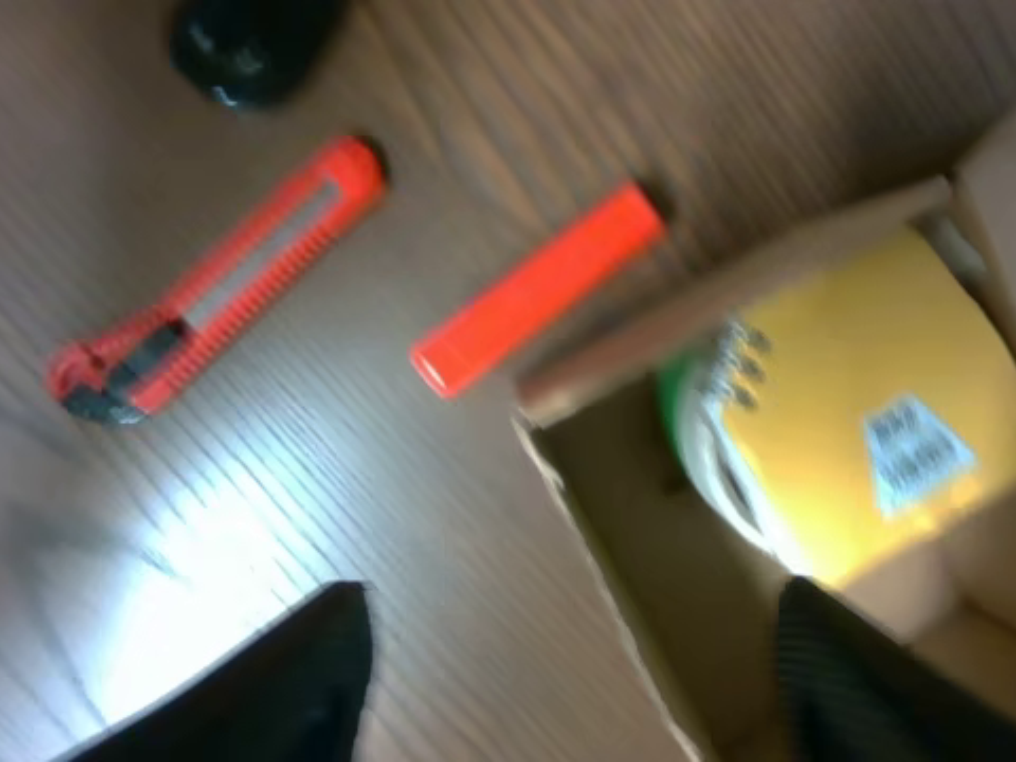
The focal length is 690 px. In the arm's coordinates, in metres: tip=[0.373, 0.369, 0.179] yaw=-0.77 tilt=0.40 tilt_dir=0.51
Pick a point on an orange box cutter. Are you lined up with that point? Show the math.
Orange box cutter: pixel (117, 373)
Spot straight below the gripper: (516, 443)
Error right in the picture ≈ -0.148 m
Error up in the picture ≈ 0.029 m
Picture right, in the arm's axes = (cos(yaw), sin(yaw)) = (cos(-0.77), sin(-0.77)) = (0.718, -0.696)
Picture up, in the arm's axes = (-sin(yaw), cos(yaw)) = (0.696, 0.718)
Move = error right × picture right + error up × picture up = -0.148 × (0.718, -0.696) + 0.029 × (0.696, 0.718) = (-0.086, 0.124) m
New position = tip + move = (0.373, 0.369) + (-0.086, 0.124) = (0.287, 0.493) m
Length of the move = √((-0.086)² + 0.124²) = 0.151 m
Lined up (within 0.02 m)? 0.151 ≥ 0.02, so no
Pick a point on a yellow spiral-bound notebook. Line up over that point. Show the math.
Yellow spiral-bound notebook: pixel (883, 430)
Spot straight below the gripper: (516, 443)
Error right in the picture ≈ 0.097 m
Error up in the picture ≈ 0.016 m
Picture right, in the arm's axes = (cos(yaw), sin(yaw)) = (cos(-0.77), sin(-0.77)) = (0.718, -0.696)
Picture up, in the arm's axes = (-sin(yaw), cos(yaw)) = (0.696, 0.718)
Move = error right × picture right + error up × picture up = 0.097 × (0.718, -0.696) + 0.016 × (0.696, 0.718) = (0.081, -0.056) m
New position = tip + move = (0.373, 0.369) + (0.081, -0.056) = (0.454, 0.313) m
Length of the move = √(0.081² + (-0.056)²) = 0.098 m
Lined up to begin with (within 0.02 m)? 0.098 ≥ 0.02, so no
